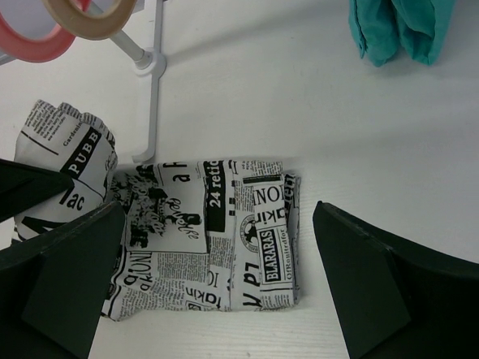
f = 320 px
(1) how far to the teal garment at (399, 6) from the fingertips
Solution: Looks like 27.4 centimetres.
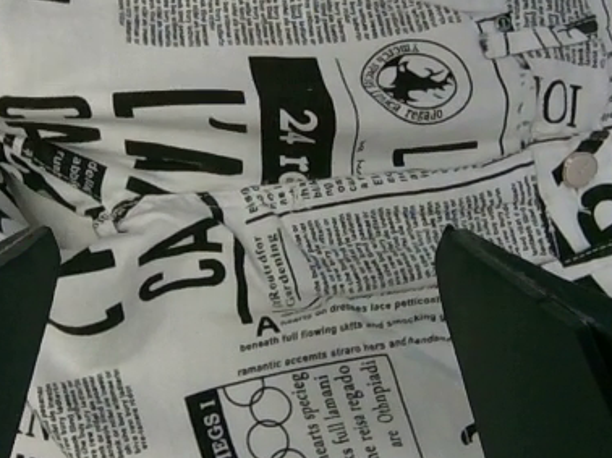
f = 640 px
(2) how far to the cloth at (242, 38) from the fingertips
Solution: Looks like 17.5 centimetres.
